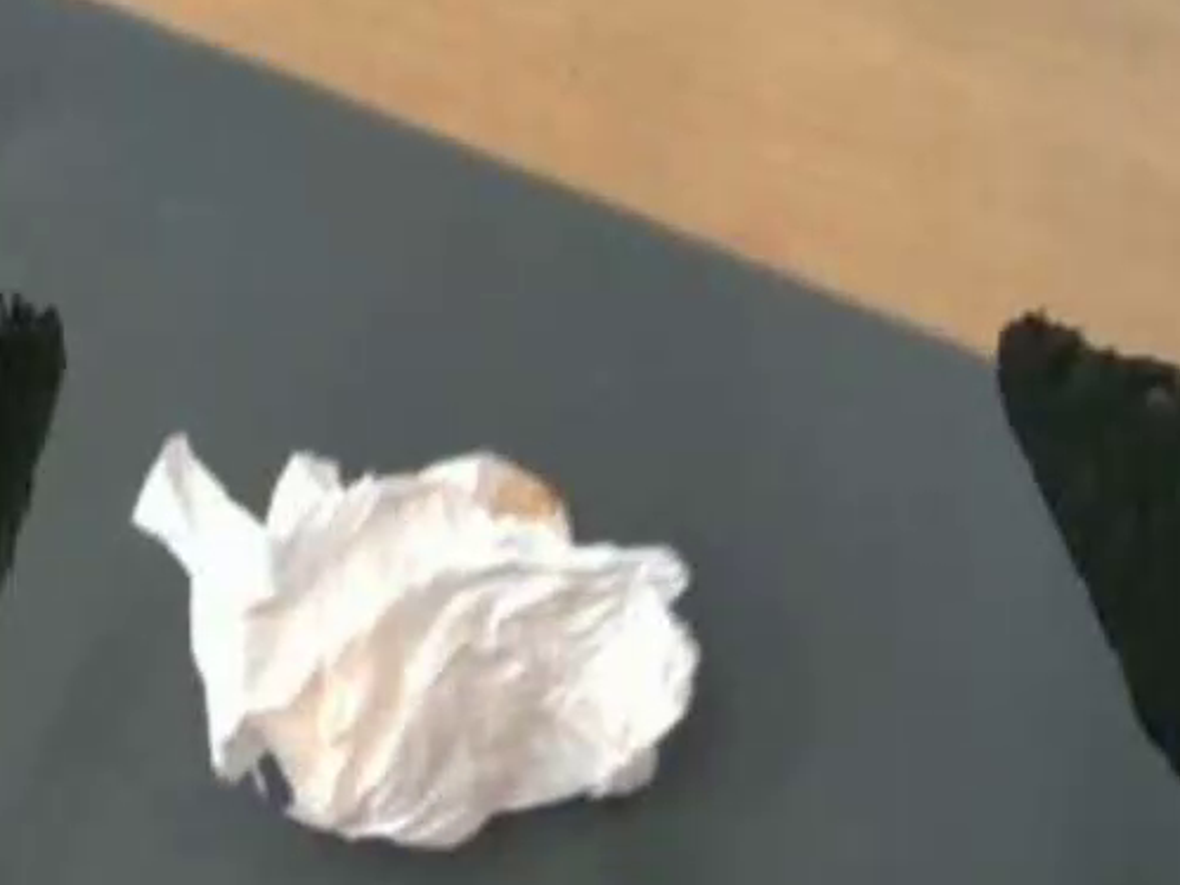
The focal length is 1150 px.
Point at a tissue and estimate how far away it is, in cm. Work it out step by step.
Position in the image: (431, 637)
Edge pixels: (190, 636), (698, 663)
Size in the image = sqrt((698 - 190)^2 + (663 - 636)^2) = 509 px
Real size: about 9.0 cm
Distance = focal length * real size / size in the image = 1150 * 9.0 / 509 = 20.3 cm
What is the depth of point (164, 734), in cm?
21.3
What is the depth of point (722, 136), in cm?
33.3
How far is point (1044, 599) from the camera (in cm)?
25.6
